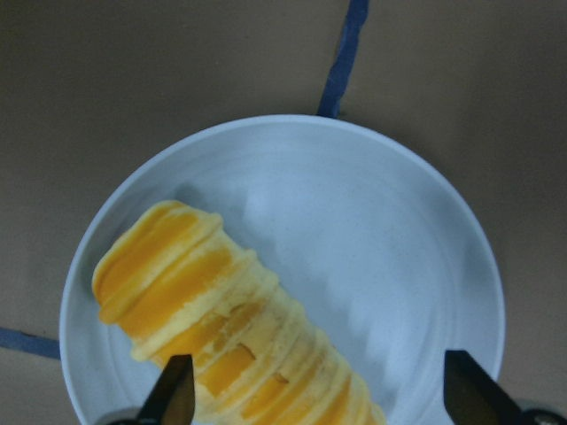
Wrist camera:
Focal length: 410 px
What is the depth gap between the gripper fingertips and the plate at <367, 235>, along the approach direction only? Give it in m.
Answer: 0.045m
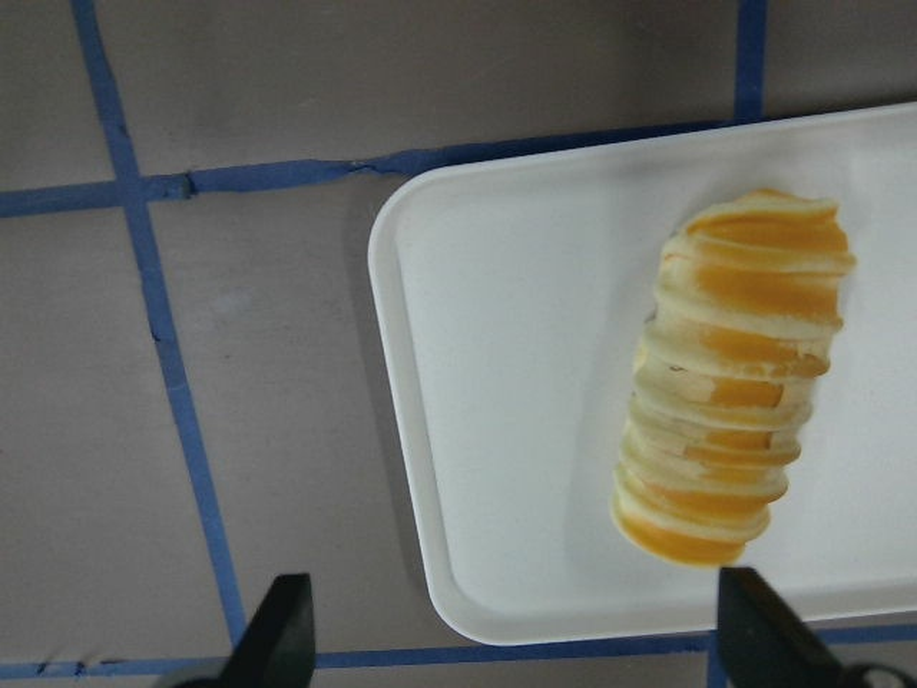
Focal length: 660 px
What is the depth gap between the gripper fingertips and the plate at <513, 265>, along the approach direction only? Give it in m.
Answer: 0.111m
